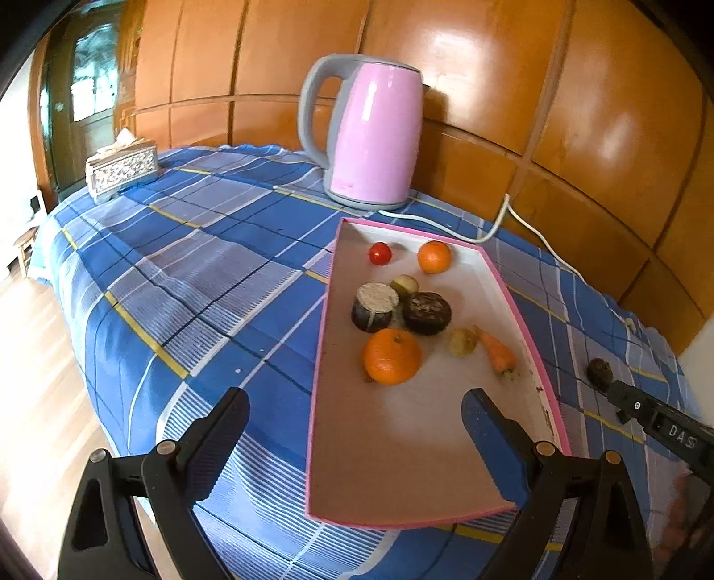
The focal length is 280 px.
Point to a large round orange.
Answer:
(392,356)

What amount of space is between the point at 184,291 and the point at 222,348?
86 mm

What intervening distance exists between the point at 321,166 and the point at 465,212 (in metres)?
0.289

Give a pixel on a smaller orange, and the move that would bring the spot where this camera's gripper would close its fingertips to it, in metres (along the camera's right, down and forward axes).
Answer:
(434, 255), offset (0.088, -0.095, 0.159)

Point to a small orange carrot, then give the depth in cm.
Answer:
(498, 353), 21.8 cm

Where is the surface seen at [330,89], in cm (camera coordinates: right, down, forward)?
(-5.5, -49.6, 46.4)

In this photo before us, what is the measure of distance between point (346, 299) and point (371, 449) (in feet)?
0.449

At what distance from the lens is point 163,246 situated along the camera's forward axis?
0.274 meters

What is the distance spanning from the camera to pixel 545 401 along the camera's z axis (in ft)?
0.590

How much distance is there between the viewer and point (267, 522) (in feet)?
0.410

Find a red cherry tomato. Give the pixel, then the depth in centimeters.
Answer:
[379,253], 28.8 centimeters

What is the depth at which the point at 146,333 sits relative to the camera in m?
0.185

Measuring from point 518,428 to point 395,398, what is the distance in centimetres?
11.9

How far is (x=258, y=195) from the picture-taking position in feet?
1.323

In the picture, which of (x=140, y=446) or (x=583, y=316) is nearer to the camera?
(x=140, y=446)

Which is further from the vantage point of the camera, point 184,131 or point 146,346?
point 184,131

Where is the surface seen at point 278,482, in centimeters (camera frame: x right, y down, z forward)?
(-4.6, 10.4, 13.9)

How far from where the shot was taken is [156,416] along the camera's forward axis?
15.1 cm

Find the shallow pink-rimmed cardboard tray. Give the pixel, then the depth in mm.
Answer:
(424, 439), 168 mm

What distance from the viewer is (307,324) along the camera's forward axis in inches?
8.89

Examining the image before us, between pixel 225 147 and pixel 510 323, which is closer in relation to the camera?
pixel 510 323

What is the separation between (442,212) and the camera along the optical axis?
45.9cm

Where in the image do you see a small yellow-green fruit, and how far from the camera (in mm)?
[462, 341], 209 mm
